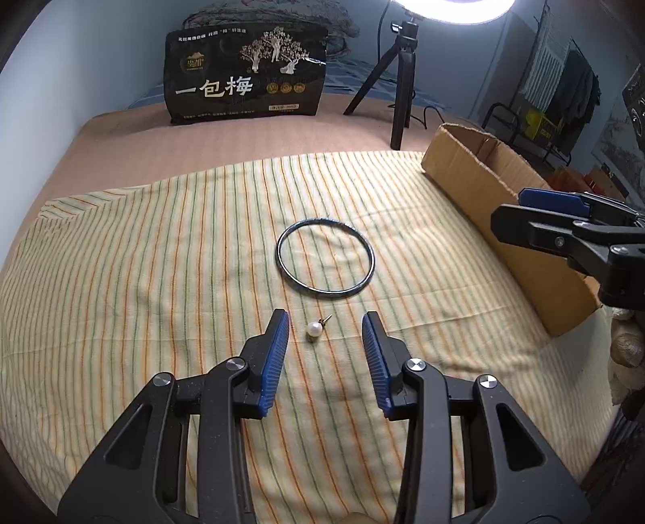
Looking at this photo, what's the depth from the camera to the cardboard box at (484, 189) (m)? 0.193
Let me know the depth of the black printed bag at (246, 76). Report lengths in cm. 27.0
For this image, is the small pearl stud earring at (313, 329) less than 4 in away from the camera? No.
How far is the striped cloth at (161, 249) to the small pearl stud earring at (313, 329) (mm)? 120
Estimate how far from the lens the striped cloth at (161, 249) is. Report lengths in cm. 15.1
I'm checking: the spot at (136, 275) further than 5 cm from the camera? Yes.
